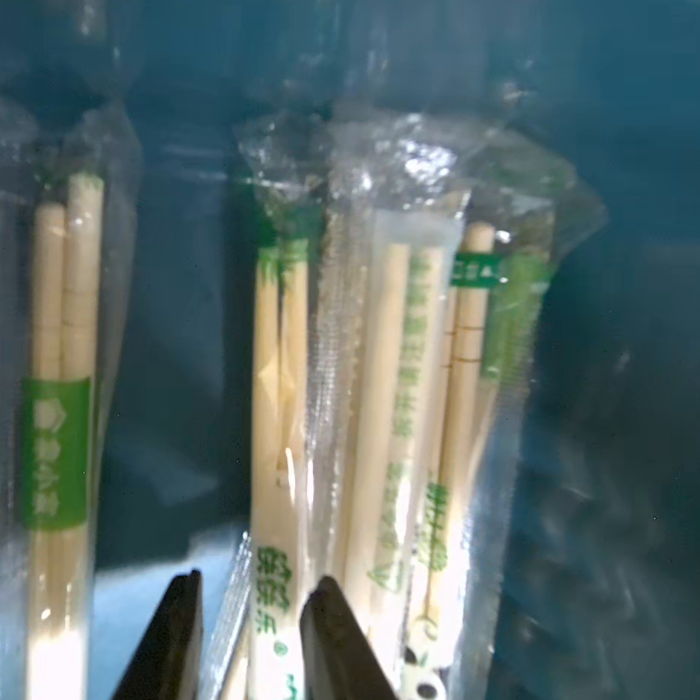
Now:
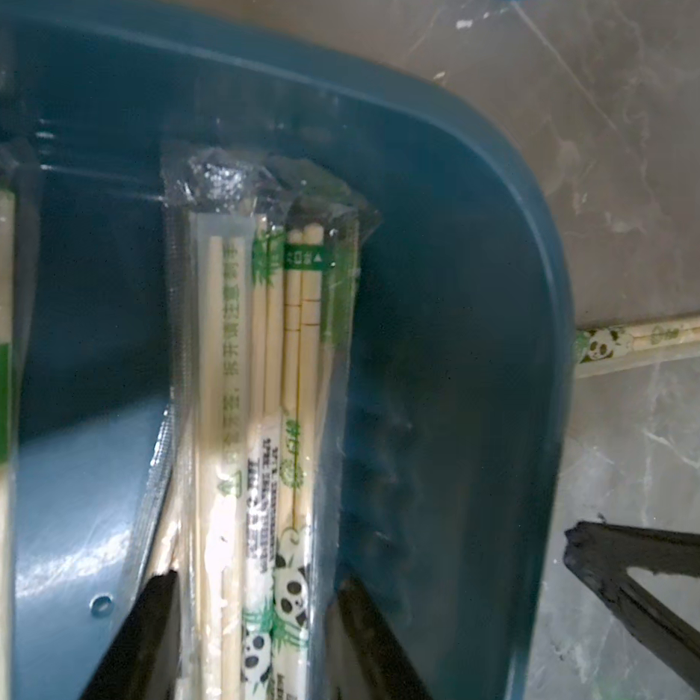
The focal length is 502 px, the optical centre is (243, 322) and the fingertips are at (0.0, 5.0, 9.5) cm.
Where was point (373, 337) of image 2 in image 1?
[557, 375]
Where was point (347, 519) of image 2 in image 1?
[502, 606]
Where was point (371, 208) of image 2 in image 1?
[595, 203]
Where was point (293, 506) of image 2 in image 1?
[430, 592]
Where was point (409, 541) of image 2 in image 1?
[576, 636]
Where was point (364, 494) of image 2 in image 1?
[523, 573]
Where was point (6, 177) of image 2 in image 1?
[93, 158]
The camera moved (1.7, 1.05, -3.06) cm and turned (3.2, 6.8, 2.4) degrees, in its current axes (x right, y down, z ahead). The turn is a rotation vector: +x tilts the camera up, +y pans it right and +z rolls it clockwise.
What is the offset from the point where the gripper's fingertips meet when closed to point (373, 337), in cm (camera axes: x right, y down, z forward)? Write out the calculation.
In image 1: (557, 375)
Lens distortion: small
With the camera's turn undone = (557, 375) rotated by (-3.2, -6.8, -2.4) degrees = (484, 388)
Disparity in x = 484 - 373 = 111 px
Pixels from centre = 484 - 243 = 241 px
Depth = (focal length × move right - pixels from centre × move ahead) / disparity = (502 × 1.7 - 241 × (-3.06)) / 111 = (853.4 - (-737.46)) / 111 = 1590.86 / 111 = 14.3 cm
Right of the camera = (x - centre x) × depth / focal length = (373 - 243) × 14.3 / 502 = 3.7 cm
Down from the camera = (y - centre y) × depth / focal length = (337 - 322) × 14.3 / 502 = 0.4 cm
Offset = (right, down, depth) - fingertips = (3.7, 0.4, 14.3) - (0.0, 5.0, 9.5) = (3.7, -4.6, 4.8) cm
Would the fingertips close on that exact spot? no
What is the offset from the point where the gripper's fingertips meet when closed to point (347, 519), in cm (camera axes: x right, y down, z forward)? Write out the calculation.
In image 1: (502, 606)
Lens distortion: small
With the camera's turn undone = (502, 606) rotated by (-3.2, -6.8, -2.4) degrees = (449, 618)
Disparity in x = 449 - 347 = 102 px
Pixels from centre = 449 - 243 = 206 px
Depth = (focal length × move right - pixels from centre × move ahead) / disparity = (502 × 1.7 - 206 × (-3.06)) / 102 = (853.4 - (-630.36)) / 102 = 1483.76 / 102 = 14.5 cm
Right of the camera ≈ 3.0 cm
Down from the camera ≈ 5.3 cm
Offset = (right, down, depth) - fingertips = (3.0, 5.3, 14.5) - (0.0, 5.0, 9.5) = (3.0, 0.3, 5.0) cm
Would the fingertips close on that exact spot? no
